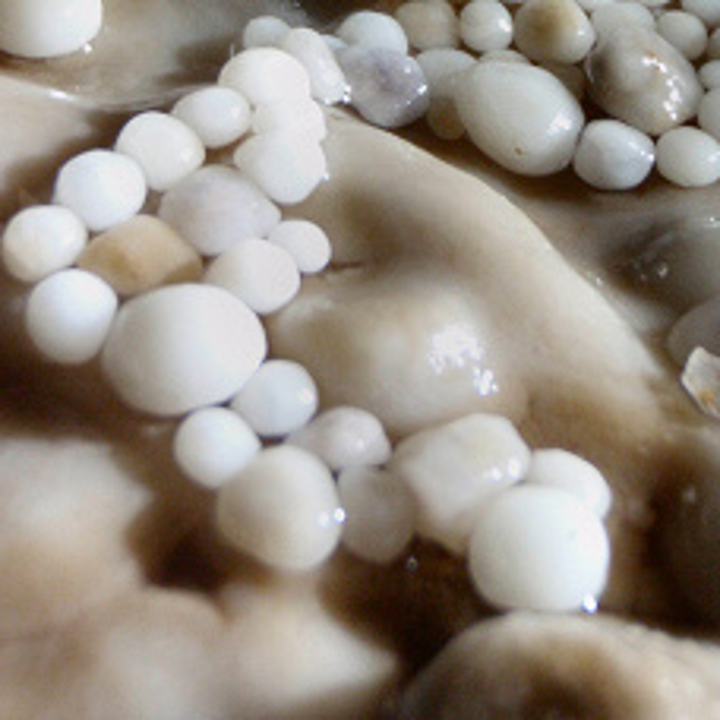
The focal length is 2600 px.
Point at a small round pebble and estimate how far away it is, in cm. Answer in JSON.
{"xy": [181, 348], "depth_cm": 15.9}
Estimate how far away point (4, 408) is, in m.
0.160
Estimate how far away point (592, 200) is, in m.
0.191
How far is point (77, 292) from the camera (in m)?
0.163
